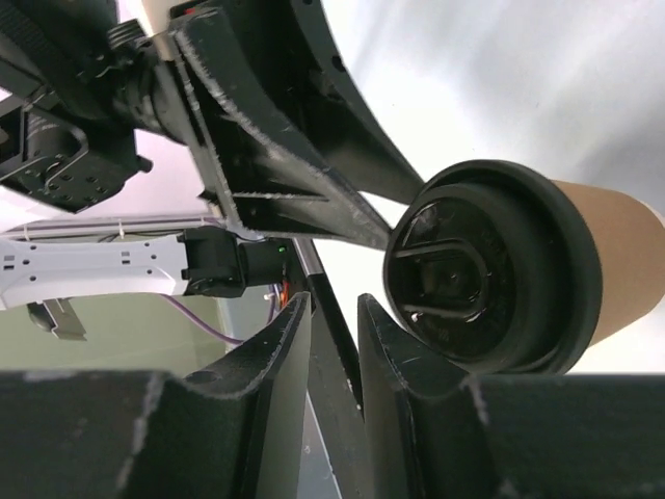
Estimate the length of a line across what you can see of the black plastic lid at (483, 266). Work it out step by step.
Physical size: about 8.0 cm
Edge pixels: (384, 266), (600, 266)
Apparent size = 600 - 384 = 216 px
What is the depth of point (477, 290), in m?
0.145
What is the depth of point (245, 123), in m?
0.171
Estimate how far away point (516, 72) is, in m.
0.239
